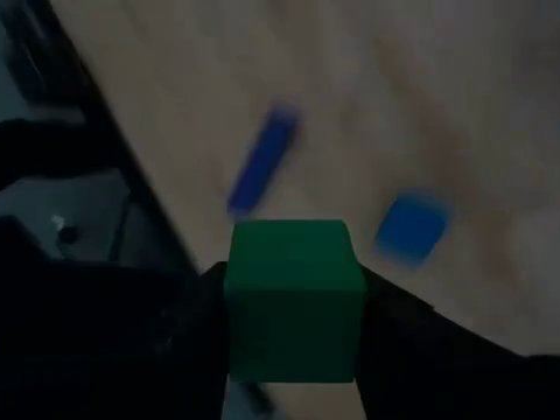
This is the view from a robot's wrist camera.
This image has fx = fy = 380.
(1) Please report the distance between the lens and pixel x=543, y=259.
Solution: about 21.8 centimetres
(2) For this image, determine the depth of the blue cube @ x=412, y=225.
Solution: about 20.7 centimetres
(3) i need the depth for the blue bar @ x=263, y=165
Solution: about 23.7 centimetres
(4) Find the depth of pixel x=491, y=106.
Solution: about 21.6 centimetres
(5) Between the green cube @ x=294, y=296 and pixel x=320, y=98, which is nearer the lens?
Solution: the green cube @ x=294, y=296
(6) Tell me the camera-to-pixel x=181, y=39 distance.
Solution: about 27.4 centimetres
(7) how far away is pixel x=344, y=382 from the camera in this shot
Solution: about 9.0 centimetres
